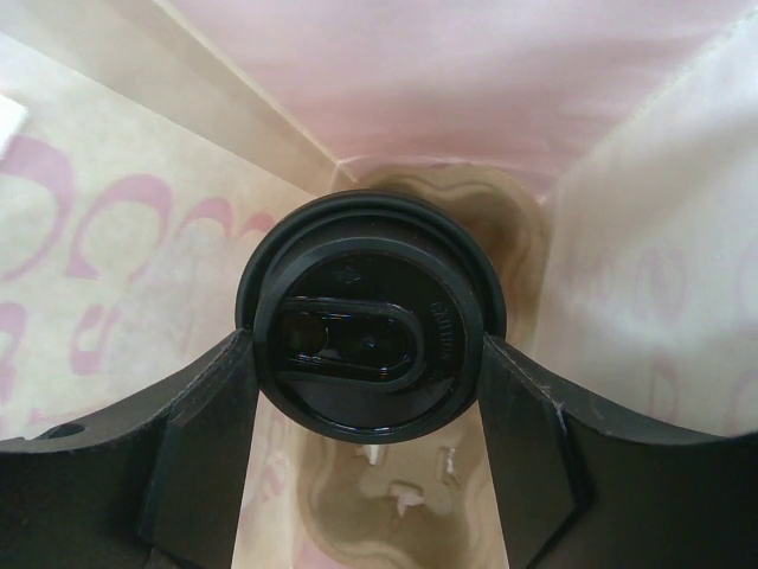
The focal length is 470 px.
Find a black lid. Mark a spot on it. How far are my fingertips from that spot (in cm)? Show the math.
Where the fingertips would meet: at (369, 344), depth ≈ 14.9 cm
Black lid: at (370, 299), depth ≈ 13.7 cm
Forward = object depth - fingertip depth = 13.7 - 14.9 = -1.2 cm
Right of the fingertips ≈ 0.0 cm
Down from the fingertips ≈ -1.5 cm
Total distance = sqrt(forward^2 + right^2 + down^2) = sqrt((-1.2)^2 + 0.0^2 + (-1.5)^2) = 1.9 cm
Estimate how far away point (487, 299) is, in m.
0.144
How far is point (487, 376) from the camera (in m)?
0.133
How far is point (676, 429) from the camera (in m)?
0.074
